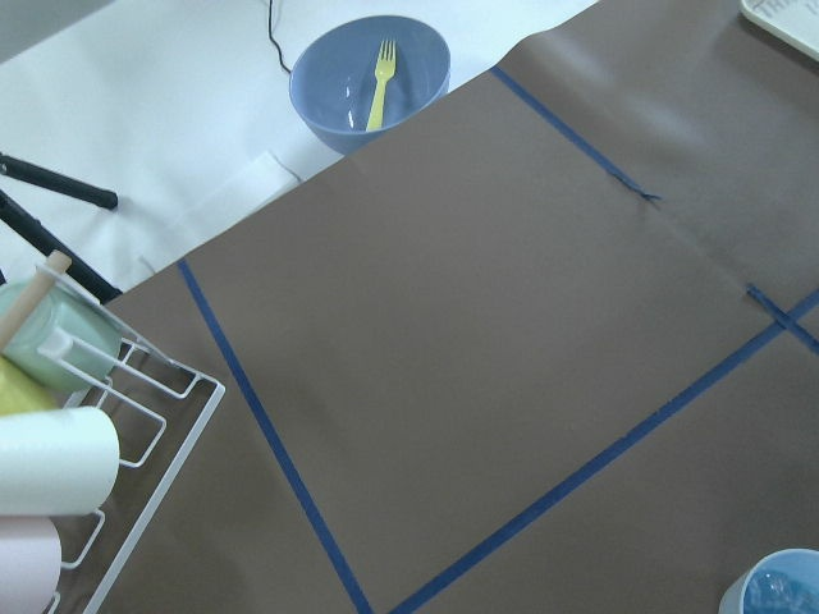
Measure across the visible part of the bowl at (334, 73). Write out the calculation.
Physical size ≈ 19.4 cm
Edge pixels: (301, 116), (436, 32)
Apparent size = √((436 - 301)² + (116 - 32)²) = 159 px
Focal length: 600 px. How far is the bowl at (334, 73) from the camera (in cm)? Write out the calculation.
Distance from the camera = focal length × physical size / apparent size = 600 × 19.4 / 159 = 73.2 cm
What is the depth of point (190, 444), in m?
0.509
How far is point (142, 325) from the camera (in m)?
0.578
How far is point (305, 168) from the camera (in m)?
0.777
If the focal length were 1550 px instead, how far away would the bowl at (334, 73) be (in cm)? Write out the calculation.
Distance from the camera = focal length × physical size / apparent size = 1550 × 19.4 / 159 = 189.1 cm
